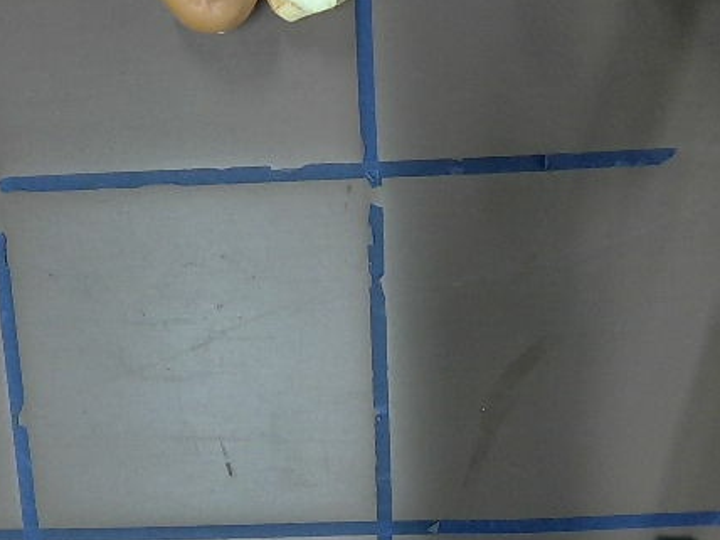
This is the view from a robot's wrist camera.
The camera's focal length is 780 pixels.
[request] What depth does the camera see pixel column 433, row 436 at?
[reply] About 50.9 cm from the camera.
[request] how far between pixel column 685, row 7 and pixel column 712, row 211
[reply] It's about 12.2 cm.
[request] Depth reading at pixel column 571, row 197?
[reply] 48.2 cm from the camera.
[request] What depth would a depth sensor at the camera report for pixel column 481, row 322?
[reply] Its depth is about 49.6 cm.
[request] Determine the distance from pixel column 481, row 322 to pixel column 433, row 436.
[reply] They're about 8.2 cm apart.
